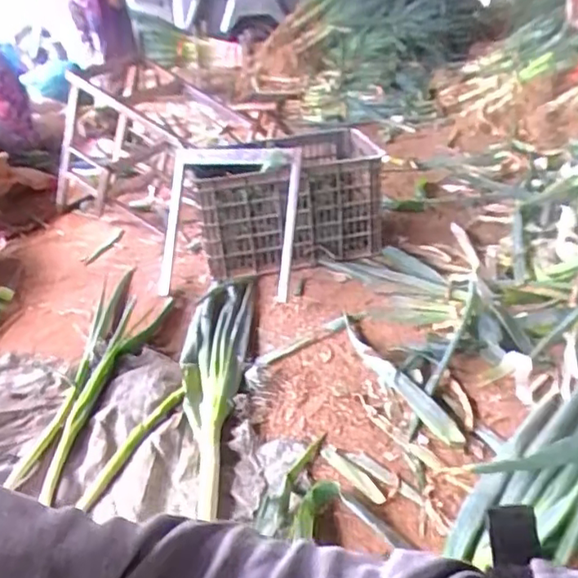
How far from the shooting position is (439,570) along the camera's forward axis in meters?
0.255

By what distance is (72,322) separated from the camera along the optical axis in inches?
57.99

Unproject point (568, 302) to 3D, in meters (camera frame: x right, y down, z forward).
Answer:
(0.650, 0.031, 1.392)

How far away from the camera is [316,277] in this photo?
1.675 metres

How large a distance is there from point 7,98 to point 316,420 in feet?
6.293

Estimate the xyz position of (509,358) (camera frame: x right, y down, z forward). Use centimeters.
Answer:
(46.1, 14.6, 125.5)

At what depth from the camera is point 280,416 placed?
3.852ft

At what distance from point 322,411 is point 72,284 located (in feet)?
2.840

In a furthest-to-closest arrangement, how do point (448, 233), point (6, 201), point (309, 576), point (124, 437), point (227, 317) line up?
point (6, 201) > point (448, 233) > point (227, 317) > point (124, 437) > point (309, 576)

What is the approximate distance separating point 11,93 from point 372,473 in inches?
82.54

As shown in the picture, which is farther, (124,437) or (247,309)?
(247,309)

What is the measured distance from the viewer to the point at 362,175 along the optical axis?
5.525 feet

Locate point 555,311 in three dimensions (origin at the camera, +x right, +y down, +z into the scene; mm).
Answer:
(615, 52, 1381)

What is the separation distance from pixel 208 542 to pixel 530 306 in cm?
128.2

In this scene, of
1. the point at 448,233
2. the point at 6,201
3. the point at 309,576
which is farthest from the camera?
the point at 6,201

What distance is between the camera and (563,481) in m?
0.960

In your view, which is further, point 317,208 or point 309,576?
point 317,208

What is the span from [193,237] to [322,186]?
587mm

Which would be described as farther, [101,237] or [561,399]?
[101,237]

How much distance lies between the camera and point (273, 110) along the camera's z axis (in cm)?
265.6

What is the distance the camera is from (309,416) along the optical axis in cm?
117.8

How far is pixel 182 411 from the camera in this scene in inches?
46.41

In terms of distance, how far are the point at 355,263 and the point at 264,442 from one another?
2.376ft
